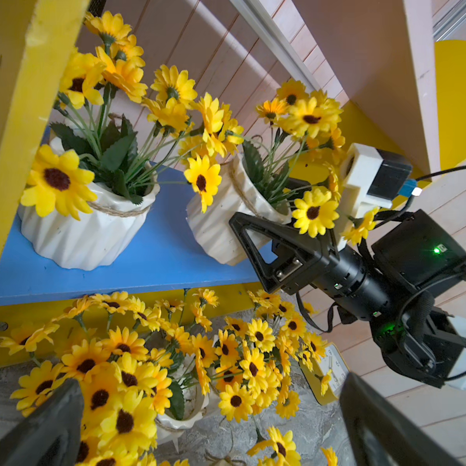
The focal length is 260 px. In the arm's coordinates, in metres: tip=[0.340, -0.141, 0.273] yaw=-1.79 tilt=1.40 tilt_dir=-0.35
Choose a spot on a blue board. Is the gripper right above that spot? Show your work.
Blue board: at (165, 261)
Where the gripper would land: (103, 455)
Gap right in the picture ≈ 0.020 m
Gap up in the picture ≈ 0.168 m
Picture right, in the arm's axes = (cos(yaw), sin(yaw)) = (cos(-1.79), sin(-1.79)) = (-0.217, -0.976)
Picture up, in the arm's axes = (-sin(yaw), cos(yaw)) = (0.976, -0.217)
Move = gap right × picture right + gap up × picture up = 0.020 × (-0.217, -0.976) + 0.168 × (0.976, -0.217) = (0.160, -0.056) m
Target = tip + move = (0.340, -0.141) + (0.160, -0.056) = (0.500, -0.197) m
Length of the move = √(0.160² + (-0.056)²) = 0.170 m
Lined up (within 0.02 m)? 0.170 ≥ 0.02, so no
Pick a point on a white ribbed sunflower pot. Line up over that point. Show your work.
White ribbed sunflower pot: at (237, 196)
Where the gripper would land: (103, 455)
Gap right in the picture ≈ 0.041 m
Gap up in the picture ≈ 0.181 m
Picture right, in the arm's axes = (cos(yaw), sin(yaw)) = (cos(-1.79), sin(-1.79)) = (-0.217, -0.976)
Picture up, in the arm's axes = (-sin(yaw), cos(yaw)) = (0.976, -0.217)
Move = gap right × picture right + gap up × picture up = 0.041 × (-0.217, -0.976) + 0.181 × (0.976, -0.217) = (0.168, -0.079) m
Target = tip + move = (0.340, -0.141) + (0.168, -0.079) = (0.508, -0.220) m
Length of the move = √(0.168² + (-0.079)²) = 0.186 m
Lined up to begin with (within 0.02 m)? 0.186 ≥ 0.02, so no
